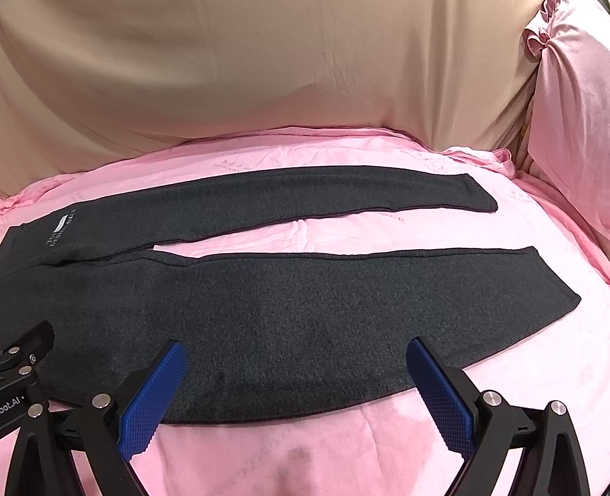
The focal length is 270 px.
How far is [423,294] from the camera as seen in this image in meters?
0.244

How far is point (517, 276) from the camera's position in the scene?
0.869 feet

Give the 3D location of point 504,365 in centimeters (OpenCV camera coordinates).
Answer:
(18.2, 10.2, 18.5)

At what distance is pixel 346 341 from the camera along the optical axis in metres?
0.204

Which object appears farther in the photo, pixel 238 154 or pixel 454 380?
pixel 238 154

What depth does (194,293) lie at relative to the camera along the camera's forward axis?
0.745 ft

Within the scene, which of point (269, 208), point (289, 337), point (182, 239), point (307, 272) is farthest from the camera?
point (269, 208)

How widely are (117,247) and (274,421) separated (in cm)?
25.8

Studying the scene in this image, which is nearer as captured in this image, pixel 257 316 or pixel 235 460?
pixel 235 460

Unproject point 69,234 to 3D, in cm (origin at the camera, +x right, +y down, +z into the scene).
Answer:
(-35.2, -2.7, 30.3)

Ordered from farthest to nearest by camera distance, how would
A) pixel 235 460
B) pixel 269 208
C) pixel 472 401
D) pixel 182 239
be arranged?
pixel 269 208 → pixel 182 239 → pixel 235 460 → pixel 472 401

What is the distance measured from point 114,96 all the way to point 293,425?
1.776ft

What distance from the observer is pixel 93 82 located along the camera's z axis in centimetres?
30.7

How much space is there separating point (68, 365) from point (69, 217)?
307 mm

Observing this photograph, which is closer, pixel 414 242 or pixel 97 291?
pixel 97 291

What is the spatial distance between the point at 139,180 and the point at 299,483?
54.3cm

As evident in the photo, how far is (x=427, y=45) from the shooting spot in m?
0.370

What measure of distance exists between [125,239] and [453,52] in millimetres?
624

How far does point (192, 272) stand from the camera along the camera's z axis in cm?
24.5

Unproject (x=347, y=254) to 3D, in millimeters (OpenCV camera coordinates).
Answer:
(44, 6, 281)

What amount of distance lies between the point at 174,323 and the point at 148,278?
0.210 feet

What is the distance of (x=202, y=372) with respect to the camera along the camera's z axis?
0.576ft

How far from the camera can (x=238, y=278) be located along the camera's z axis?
24.4cm
